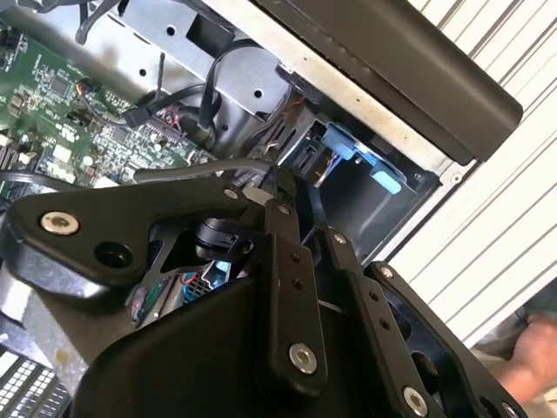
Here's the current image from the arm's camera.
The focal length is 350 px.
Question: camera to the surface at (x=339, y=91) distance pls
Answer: Roughly 14.5 centimetres

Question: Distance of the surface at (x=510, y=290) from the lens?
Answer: Roughly 39.5 centimetres

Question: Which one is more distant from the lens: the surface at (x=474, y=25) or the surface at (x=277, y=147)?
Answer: The surface at (x=474, y=25)

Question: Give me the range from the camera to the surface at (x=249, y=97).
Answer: Roughly 21.3 centimetres

